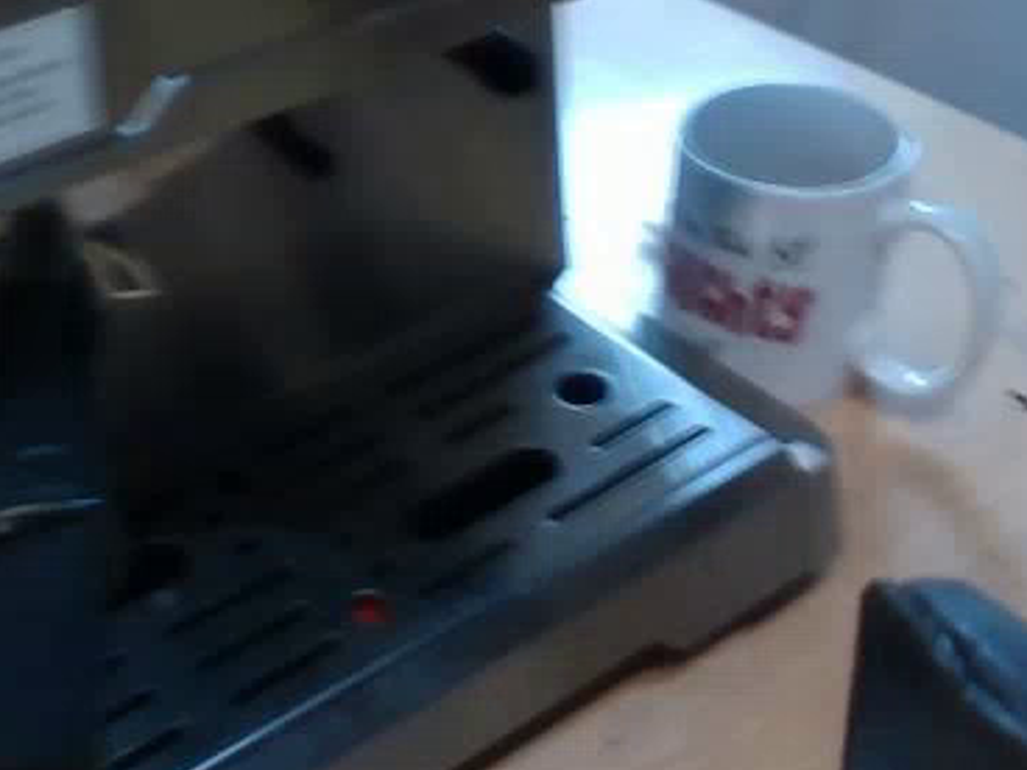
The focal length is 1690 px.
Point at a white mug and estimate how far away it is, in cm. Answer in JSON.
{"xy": [791, 210], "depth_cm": 55.6}
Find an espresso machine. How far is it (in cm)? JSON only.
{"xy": [29, 171], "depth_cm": 30.3}
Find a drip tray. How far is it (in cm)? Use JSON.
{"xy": [526, 511], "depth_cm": 48.5}
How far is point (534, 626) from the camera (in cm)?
45.8
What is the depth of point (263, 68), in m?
0.33
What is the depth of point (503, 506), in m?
0.49
